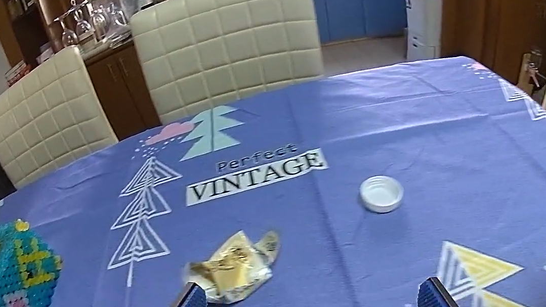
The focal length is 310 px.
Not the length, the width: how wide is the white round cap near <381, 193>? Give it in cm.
Roughly 4.4 cm.
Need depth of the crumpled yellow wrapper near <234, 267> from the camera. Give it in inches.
Roughly 10.0 in.
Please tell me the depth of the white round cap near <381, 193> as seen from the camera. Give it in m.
Roughly 0.301 m.
